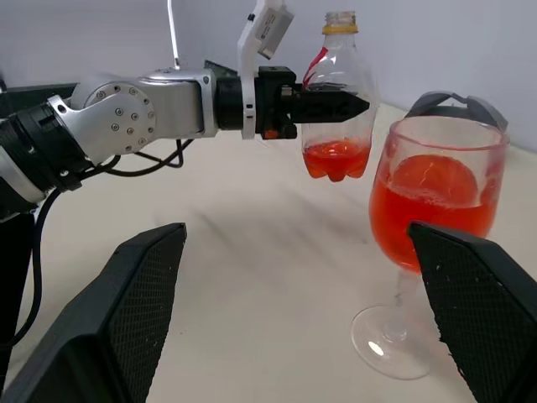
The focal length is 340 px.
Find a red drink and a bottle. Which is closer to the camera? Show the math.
Red drink: at (338, 159), depth ≈ 33.2 cm
Bottle: at (332, 70), depth ≈ 28.5 cm
Depths: 28.5 < 33.2
Closer: bottle
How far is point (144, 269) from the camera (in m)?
0.07
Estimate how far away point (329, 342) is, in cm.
25.3
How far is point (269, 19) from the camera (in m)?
0.27
